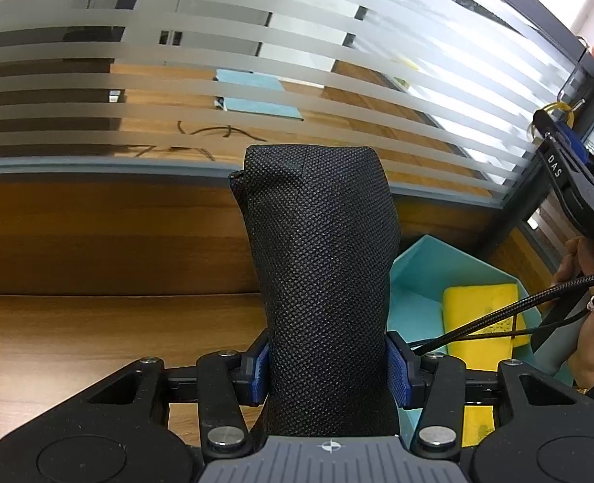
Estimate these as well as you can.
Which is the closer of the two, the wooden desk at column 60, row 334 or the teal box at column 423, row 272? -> The wooden desk
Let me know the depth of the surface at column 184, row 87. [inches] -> About 8.6 inches
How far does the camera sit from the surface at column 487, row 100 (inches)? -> About 10.9 inches
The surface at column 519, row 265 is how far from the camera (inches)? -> About 15.8 inches
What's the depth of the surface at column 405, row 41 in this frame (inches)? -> About 8.7 inches
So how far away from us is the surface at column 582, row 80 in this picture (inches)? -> About 10.4 inches
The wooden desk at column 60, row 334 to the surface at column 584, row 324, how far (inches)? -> About 19.2 inches
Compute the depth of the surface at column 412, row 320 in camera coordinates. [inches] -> About 17.4 inches
